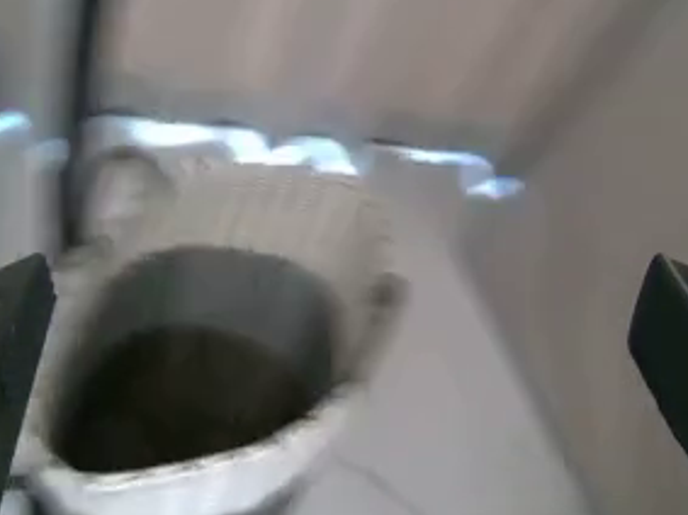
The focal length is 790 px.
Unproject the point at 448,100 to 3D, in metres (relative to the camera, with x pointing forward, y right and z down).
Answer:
(1.795, 0.231, -0.350)

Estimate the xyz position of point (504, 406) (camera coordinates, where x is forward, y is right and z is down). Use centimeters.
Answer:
(146.9, 29.7, 28.0)

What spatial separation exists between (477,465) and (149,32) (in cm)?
98.6

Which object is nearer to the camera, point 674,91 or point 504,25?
point 674,91

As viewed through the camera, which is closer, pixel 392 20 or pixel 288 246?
pixel 288 246

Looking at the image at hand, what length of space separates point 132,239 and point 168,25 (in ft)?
2.295

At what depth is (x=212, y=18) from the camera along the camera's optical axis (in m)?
1.475

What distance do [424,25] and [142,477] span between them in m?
1.222

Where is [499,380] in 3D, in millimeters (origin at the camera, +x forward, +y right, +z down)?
(1513, 296, 236)

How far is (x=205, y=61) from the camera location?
1.552 meters

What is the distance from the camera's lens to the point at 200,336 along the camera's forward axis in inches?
45.26

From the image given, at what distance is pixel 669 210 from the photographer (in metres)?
1.309

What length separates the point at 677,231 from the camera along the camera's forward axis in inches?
50.77

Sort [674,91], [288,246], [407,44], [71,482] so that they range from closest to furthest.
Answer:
[71,482], [288,246], [674,91], [407,44]

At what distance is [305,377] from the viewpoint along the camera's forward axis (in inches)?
43.87

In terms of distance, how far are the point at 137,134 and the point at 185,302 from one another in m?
0.605

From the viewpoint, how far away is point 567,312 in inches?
57.28

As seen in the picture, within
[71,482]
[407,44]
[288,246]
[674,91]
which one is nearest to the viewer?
[71,482]

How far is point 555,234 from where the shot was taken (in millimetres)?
1515

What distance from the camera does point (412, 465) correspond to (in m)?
1.300

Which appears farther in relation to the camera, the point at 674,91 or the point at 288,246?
the point at 674,91

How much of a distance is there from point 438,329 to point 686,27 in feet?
2.201

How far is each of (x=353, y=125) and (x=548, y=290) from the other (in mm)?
569
